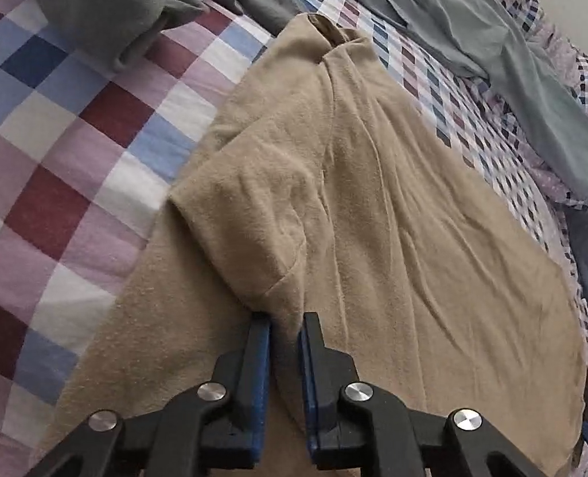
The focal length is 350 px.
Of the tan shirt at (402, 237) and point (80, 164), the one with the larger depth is the tan shirt at (402, 237).
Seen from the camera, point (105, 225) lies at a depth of 0.108 meters.
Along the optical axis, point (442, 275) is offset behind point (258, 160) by 0.058 meters.
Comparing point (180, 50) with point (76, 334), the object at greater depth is point (180, 50).
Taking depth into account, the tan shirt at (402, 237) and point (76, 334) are 0.155 meters apart.
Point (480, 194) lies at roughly 0.243 meters from the camera.
